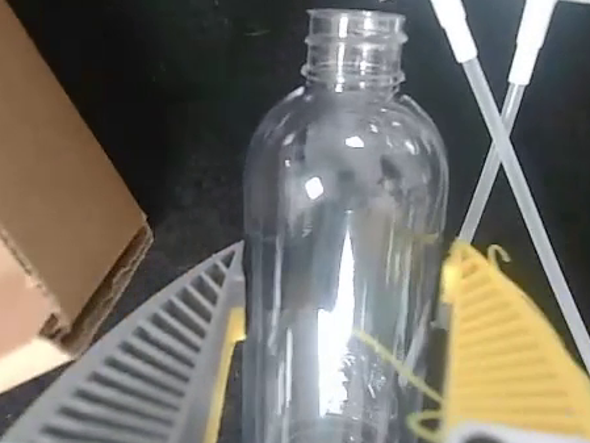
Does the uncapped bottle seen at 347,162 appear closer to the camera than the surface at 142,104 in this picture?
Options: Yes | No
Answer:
Yes
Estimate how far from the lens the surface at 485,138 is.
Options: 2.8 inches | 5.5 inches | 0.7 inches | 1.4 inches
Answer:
5.5 inches
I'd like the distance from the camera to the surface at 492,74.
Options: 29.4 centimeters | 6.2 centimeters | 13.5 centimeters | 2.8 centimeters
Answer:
13.5 centimeters
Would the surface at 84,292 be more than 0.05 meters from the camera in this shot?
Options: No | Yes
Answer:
Yes
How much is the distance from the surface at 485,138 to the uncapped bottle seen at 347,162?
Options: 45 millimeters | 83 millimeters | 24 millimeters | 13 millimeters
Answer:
45 millimeters
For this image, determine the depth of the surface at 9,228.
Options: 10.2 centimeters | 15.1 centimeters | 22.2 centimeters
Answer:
10.2 centimeters
